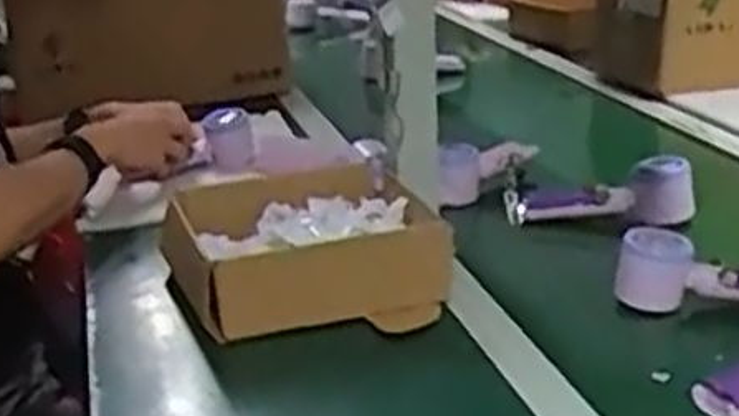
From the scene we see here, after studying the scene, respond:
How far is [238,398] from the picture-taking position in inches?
35.64

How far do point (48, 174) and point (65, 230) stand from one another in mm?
133

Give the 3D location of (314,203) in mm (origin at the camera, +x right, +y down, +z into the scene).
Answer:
(-50, -4, 1056)

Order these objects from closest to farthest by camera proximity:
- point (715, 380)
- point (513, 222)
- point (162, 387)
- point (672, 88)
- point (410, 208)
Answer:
point (715, 380)
point (162, 387)
point (410, 208)
point (513, 222)
point (672, 88)

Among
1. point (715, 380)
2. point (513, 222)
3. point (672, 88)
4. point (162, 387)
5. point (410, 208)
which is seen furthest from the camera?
point (672, 88)

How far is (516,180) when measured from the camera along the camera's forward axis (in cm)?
121.7

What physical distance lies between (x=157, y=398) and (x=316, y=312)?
0.140 metres

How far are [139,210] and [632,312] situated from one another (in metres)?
0.532

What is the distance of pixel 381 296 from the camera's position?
90.7 centimetres

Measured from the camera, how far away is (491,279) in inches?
46.08

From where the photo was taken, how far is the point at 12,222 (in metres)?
1.030

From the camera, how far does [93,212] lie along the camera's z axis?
119.6 centimetres

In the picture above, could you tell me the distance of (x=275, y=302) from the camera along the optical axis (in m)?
0.905

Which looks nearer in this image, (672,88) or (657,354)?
(657,354)

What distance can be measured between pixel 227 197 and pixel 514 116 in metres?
1.149

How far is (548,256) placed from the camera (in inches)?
45.05

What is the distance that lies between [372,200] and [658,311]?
276 mm

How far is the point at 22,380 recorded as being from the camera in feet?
4.013

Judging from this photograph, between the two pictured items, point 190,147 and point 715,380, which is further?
point 190,147

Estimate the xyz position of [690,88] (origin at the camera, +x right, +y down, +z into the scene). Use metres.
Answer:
(0.410, -0.153, 1.510)

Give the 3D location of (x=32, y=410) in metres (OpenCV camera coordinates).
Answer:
(-0.363, 0.217, 1.220)

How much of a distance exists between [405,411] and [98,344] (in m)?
0.254

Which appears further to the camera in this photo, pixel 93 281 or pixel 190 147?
pixel 190 147
